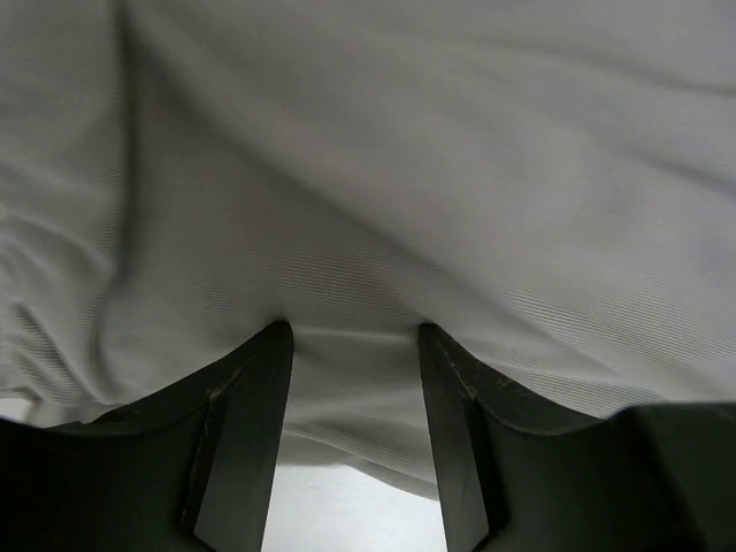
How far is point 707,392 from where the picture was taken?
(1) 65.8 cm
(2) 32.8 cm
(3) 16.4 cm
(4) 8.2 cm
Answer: 3
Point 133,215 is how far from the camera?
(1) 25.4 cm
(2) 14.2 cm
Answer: 2
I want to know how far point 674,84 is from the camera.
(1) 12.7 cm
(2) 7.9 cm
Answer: 1
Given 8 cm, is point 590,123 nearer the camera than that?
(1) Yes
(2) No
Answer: 2
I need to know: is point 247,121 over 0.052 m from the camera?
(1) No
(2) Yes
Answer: 2
